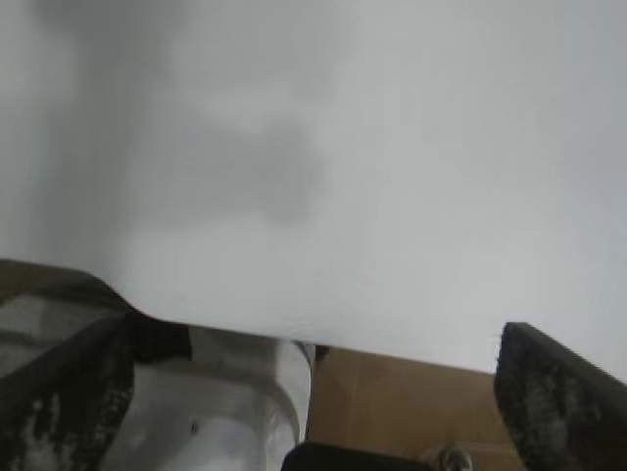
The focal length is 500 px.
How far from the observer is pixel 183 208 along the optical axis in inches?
12.33

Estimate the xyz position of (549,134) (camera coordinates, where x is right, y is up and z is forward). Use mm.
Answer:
(137, 53, 300)

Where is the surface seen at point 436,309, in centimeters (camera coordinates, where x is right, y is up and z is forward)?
(7.4, -5.2, 31.0)

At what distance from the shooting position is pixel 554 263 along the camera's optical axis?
306mm

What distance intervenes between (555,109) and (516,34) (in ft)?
0.161

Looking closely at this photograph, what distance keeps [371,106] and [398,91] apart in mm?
18

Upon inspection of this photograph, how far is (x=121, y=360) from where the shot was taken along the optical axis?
0.374 ft

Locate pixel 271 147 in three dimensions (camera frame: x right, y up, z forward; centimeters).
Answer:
(-2.7, 4.7, 30.8)

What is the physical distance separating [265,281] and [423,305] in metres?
0.099

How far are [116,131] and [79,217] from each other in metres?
0.058

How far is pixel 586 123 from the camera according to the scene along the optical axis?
0.979 feet

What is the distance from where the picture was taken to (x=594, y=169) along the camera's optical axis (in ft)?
0.987

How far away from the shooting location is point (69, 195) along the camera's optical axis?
0.316 metres

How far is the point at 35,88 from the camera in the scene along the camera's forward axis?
1.022ft

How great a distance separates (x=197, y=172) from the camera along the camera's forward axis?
0.311 m

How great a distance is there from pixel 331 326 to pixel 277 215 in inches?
3.03

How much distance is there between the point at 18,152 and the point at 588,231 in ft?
1.155

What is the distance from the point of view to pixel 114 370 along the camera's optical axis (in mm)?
110
